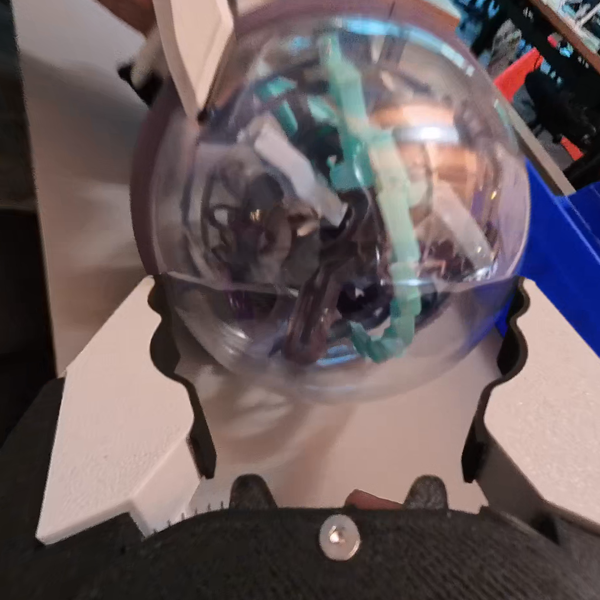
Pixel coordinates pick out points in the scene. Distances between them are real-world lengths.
Measure how far point (380, 111) and point (501, 122) are from each other. roughly 4.4cm
Can you tell how far point (8, 413) is from the camera? roughly 22.1cm
Need to know the nearer one: point (380, 111) or point (196, 277). point (380, 111)
Could you work out the distance between point (116, 219) and point (361, 165)? roughly 16.9cm
